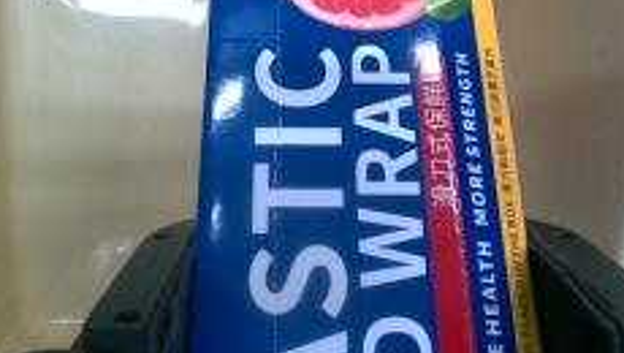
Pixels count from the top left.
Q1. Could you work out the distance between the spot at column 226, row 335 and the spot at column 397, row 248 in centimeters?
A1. 2.8

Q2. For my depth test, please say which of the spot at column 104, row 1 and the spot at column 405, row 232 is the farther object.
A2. spot at column 104, row 1

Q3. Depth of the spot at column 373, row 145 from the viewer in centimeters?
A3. 9.3

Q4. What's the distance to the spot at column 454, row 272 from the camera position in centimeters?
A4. 8.7

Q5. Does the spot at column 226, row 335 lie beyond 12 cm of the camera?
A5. no

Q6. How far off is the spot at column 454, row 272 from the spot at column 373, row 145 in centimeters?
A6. 2.3

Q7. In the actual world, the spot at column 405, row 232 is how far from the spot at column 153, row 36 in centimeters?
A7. 17.5

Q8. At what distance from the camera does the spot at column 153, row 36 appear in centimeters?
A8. 23.4

